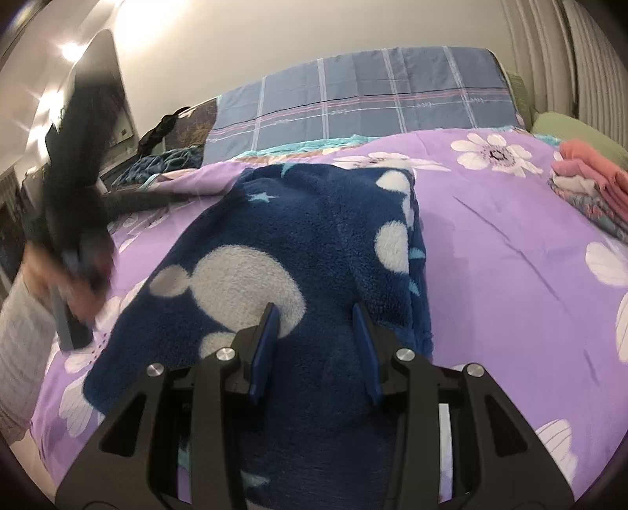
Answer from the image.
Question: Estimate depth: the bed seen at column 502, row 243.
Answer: The estimated depth of the bed seen at column 502, row 243 from the camera is 7 in.

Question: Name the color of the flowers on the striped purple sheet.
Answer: White, but the sheet is floral, not striped.

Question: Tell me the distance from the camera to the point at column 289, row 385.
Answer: The point at column 289, row 385 appears at a camera distance of 3 in.

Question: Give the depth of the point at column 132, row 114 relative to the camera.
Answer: From where the picture was taken, the point at column 132, row 114 is about 54 in away.

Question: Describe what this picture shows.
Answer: A gripper's two black jaws are at a dark blue fuzzy cloth with pale spots and stars on a bed with floral purple bedding, while a person's hand holds a blurry black device at the left and folded fabrics sit at the right.

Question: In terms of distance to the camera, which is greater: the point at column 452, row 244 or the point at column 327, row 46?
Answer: Of the pair the point at column 452, row 244 and the point at column 327, row 46, the one farther out is the point at column 327, row 46.

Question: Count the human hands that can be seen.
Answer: There is one human hand in view.

